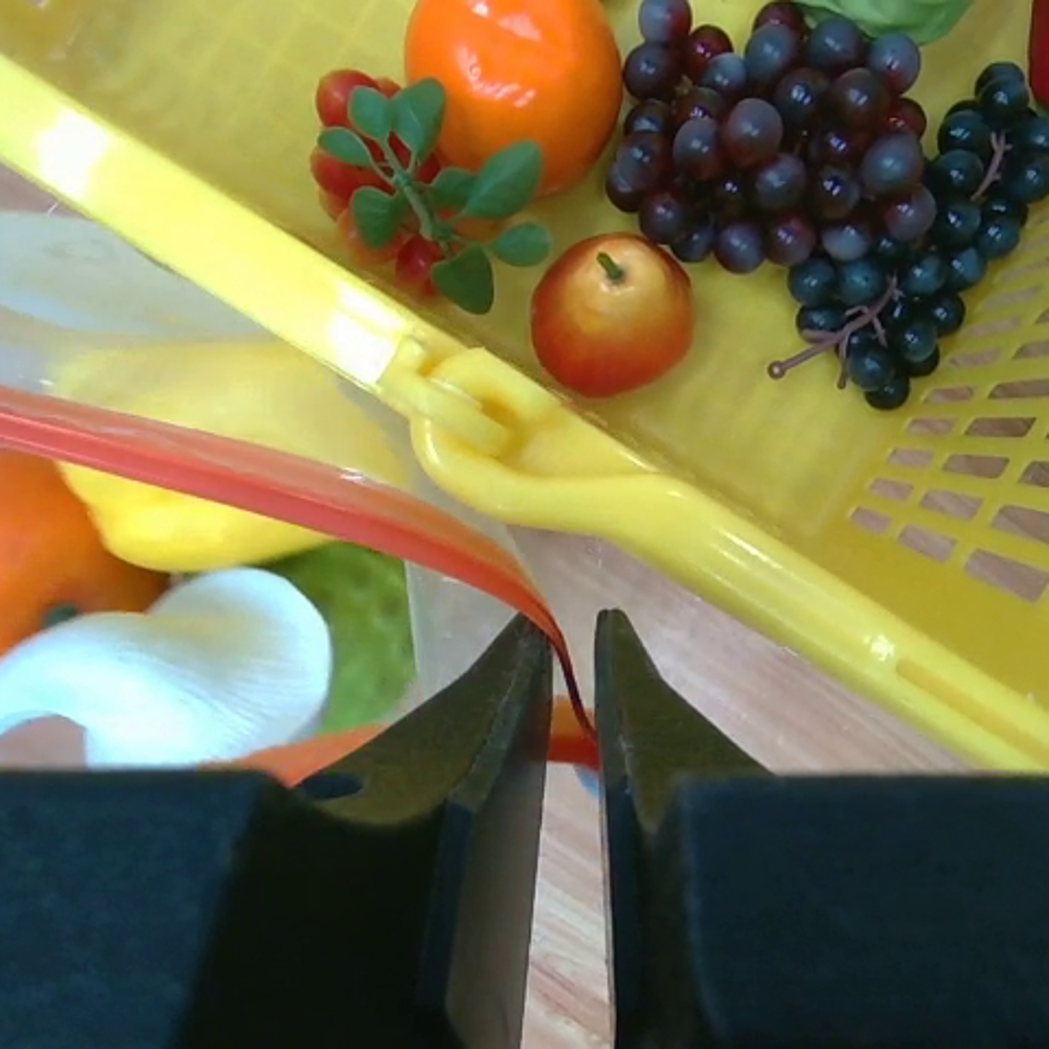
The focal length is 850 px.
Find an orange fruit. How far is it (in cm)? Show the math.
Pixel: (525, 66)
Endpoints: (446, 97), (621, 97)
Size in the image = 621 - 446 = 175 px
Real size ≈ 6.5 cm
Depth = focal length · real size / size in the image = 850 · 6.5 / 175 = 31.6 cm
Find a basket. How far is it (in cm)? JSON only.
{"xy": [962, 551], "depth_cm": 24.9}
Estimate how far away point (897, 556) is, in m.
0.281
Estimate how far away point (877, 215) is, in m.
0.308
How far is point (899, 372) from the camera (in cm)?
33.9
